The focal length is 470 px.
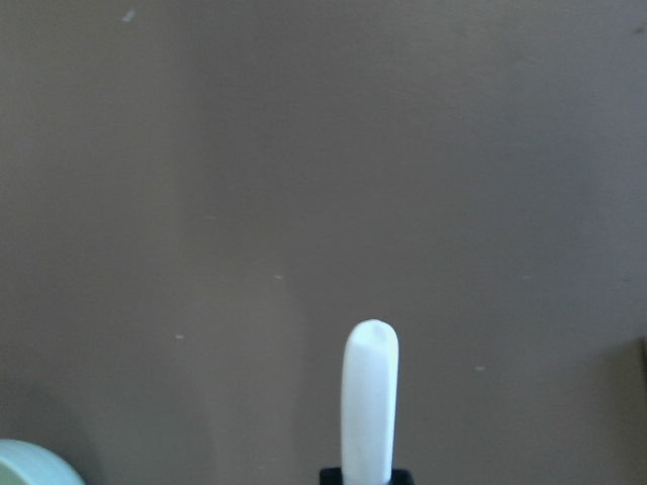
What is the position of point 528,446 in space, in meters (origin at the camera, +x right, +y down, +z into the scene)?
(0.110, 0.111, 0.251)

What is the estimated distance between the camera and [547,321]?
25.1 centimetres

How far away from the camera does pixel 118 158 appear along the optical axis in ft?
1.008

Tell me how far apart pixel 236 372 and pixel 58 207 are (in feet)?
0.545

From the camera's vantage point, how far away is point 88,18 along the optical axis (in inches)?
12.35

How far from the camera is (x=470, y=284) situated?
0.850ft

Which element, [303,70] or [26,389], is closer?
[303,70]

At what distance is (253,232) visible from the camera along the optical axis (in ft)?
0.939

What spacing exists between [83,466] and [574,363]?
1.020 ft

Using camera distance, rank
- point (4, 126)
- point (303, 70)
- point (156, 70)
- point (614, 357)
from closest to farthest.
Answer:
point (614, 357) < point (303, 70) < point (156, 70) < point (4, 126)

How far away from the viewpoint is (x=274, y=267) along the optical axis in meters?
0.283

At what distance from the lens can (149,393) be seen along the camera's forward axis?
300 millimetres

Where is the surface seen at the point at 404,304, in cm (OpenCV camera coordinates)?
(4.6, 3.6, 26.6)

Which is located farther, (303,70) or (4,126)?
(4,126)

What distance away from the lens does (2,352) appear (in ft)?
1.070

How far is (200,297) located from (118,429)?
0.344ft

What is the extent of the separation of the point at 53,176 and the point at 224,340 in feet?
0.541

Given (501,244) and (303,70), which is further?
(303,70)

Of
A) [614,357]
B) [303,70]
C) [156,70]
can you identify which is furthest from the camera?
[156,70]

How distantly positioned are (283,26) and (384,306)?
0.179 metres

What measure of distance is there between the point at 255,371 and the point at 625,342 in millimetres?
205

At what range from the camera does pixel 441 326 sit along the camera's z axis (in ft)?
0.859

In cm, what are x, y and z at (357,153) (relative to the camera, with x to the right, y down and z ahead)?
(1.9, -5.1, 27.3)
